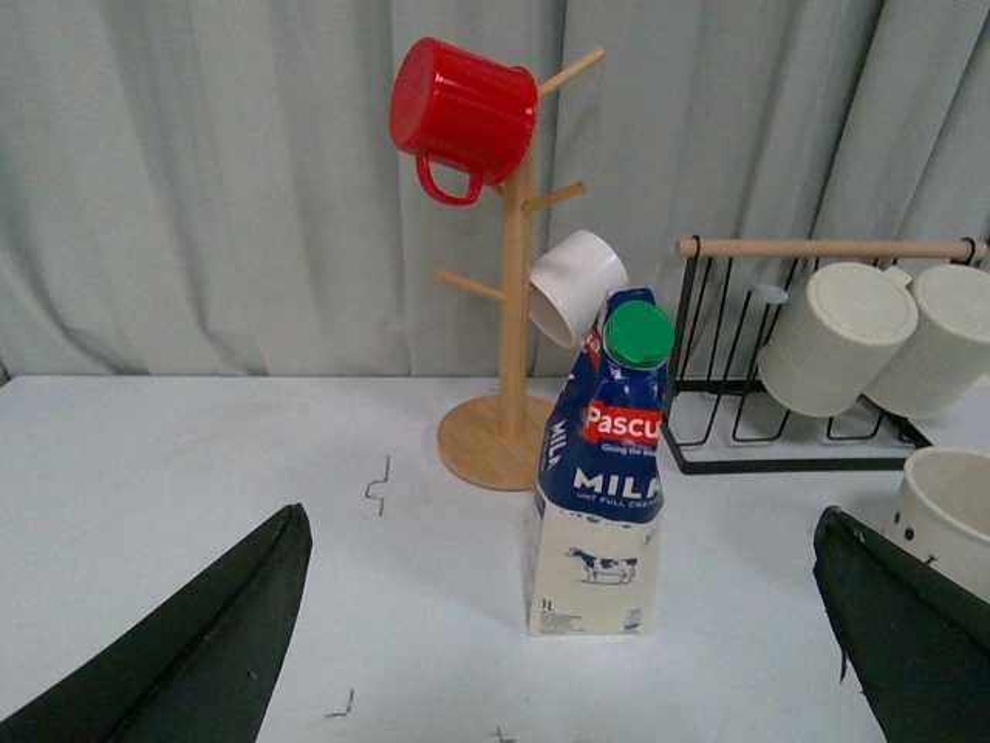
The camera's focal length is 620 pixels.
the green cap seen at (638,328) offset from the gripper tips along pointing direction: 18 centimeters
remaining gripper advance to the cup seen at (461,115): 31 centimeters
sideways offset of the green cap seen at (638,328) from fingertips: right: 6 centimeters
finger alignment to the cup seen at (461,115): left: 3 centimeters and up: 2 centimeters
